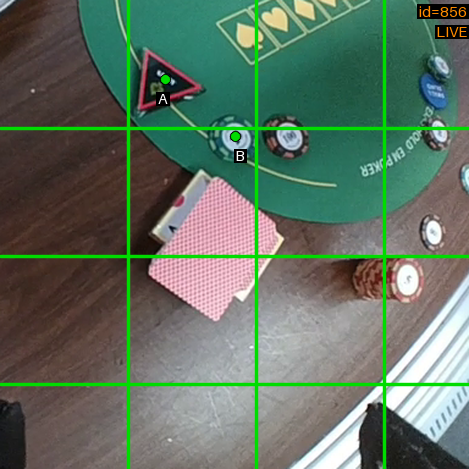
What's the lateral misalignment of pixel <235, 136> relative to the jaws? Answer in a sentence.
In the left-right direction, pixel <235, 136> is displaced from the claw by 1.5 in right.
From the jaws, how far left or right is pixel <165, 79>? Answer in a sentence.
To be in line with pixel <165, 79>, the fingertips should slide 0.8 in left.
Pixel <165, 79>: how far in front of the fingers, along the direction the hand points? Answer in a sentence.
Only counting the approach direction, pixel <165, 79> is forward of the fingertip plane by 11.7 in.
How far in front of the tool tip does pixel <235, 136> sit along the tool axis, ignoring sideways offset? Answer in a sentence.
Along the gripper's pointing direction, pixel <235, 136> lies ahead of the fingertips by 11.4 in.
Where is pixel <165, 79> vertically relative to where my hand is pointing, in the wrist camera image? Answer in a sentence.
The gripper's vertical error to pixel <165, 79>, expressed in its own frame, is 2.2 in up.
